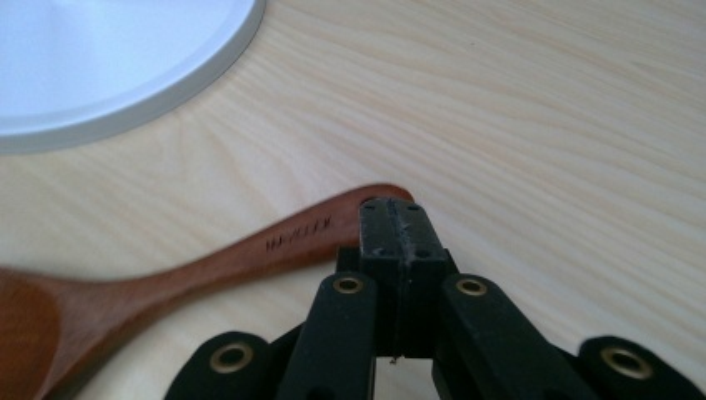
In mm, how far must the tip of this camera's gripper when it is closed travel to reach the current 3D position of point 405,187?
49

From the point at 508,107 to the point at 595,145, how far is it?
4.4 centimetres

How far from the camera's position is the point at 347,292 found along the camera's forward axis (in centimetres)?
6.8

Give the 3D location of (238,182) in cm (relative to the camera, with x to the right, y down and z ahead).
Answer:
(-4.9, -0.7, 15.7)

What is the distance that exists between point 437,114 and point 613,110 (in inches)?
3.55

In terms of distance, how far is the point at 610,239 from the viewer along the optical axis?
0.487 ft

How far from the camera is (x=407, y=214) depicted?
3.60 inches

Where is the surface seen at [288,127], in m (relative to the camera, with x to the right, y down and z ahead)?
(-0.030, -0.034, 0.172)

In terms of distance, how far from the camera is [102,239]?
144mm

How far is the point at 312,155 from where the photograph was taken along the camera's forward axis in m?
0.165

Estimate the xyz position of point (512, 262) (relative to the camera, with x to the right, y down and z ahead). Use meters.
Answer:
(0.063, 0.025, 0.143)

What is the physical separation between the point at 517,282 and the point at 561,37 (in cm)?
15.4

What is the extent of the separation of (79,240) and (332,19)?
170 millimetres

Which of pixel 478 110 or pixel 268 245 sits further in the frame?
pixel 478 110

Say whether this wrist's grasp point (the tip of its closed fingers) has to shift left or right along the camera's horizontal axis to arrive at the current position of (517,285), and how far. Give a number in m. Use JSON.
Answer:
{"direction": "right", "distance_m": 0.054}

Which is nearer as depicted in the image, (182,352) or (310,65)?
(182,352)

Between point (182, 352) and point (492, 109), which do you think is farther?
point (492, 109)

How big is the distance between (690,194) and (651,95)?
0.058m

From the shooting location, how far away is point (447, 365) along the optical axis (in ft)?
0.221

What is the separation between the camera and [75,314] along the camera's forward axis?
12.1cm

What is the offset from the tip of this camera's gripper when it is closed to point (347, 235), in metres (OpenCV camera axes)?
(-0.011, 0.005, 0.006)

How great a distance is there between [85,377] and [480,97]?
0.660 ft

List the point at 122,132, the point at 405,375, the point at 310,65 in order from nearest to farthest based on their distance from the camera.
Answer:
the point at 405,375
the point at 122,132
the point at 310,65

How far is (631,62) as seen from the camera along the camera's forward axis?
198mm

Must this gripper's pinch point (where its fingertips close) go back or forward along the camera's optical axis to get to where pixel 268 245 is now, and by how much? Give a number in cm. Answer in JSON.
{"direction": "forward", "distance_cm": 2.0}

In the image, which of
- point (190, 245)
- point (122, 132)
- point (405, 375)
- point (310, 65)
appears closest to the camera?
point (405, 375)

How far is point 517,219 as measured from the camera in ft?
0.499
